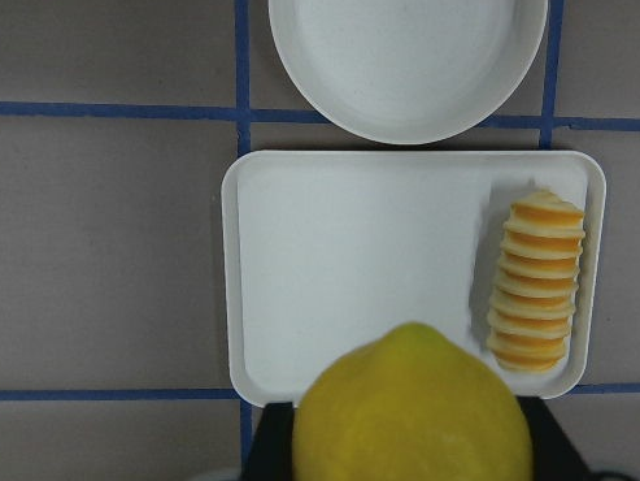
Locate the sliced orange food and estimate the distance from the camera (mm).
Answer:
(535, 282), 457 mm

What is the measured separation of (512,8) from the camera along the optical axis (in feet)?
1.413

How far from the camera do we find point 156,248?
491 millimetres

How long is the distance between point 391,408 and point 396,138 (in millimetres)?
339

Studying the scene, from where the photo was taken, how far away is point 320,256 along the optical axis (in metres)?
0.492

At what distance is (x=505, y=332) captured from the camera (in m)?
0.476

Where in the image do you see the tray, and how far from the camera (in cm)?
[356,265], 49.5 cm

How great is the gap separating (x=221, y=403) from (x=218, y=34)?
305 millimetres

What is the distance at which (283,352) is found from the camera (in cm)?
51.7

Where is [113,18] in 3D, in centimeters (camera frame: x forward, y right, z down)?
(43.9, -14.9, -16.0)

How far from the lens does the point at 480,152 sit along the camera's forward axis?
462 mm

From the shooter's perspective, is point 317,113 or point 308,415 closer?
point 308,415

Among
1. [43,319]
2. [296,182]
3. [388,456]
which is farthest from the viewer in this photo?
[43,319]

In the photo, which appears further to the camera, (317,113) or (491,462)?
(317,113)

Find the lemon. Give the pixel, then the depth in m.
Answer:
(413, 429), 0.125 m

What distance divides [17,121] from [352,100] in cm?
25.0

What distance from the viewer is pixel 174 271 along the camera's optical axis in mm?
497

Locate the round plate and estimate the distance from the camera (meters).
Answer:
(405, 18), 0.436 meters

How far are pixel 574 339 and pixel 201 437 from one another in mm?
333

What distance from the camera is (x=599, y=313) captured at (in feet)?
1.675

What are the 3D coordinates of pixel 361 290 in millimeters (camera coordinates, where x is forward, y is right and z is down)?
(501, 35, 41)
